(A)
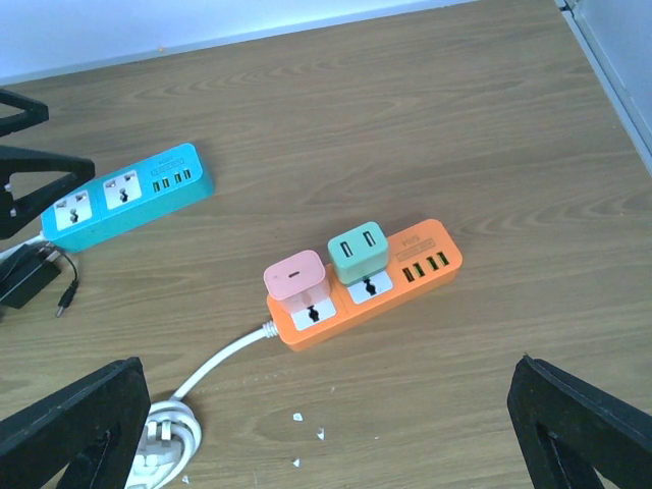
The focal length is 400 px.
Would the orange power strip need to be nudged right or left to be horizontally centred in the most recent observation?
Left.
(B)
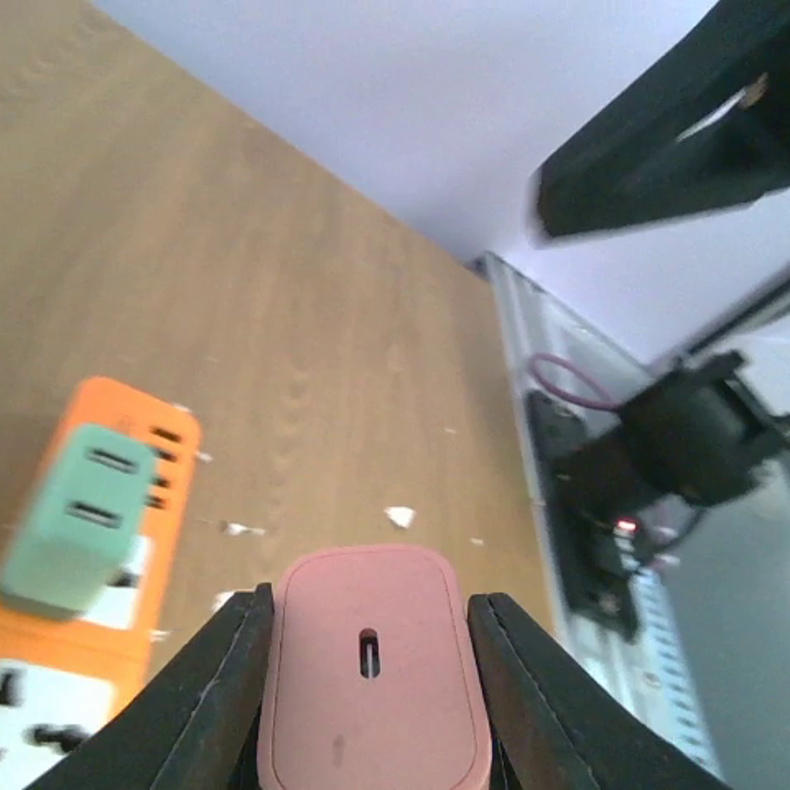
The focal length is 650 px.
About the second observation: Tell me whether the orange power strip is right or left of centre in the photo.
Left.
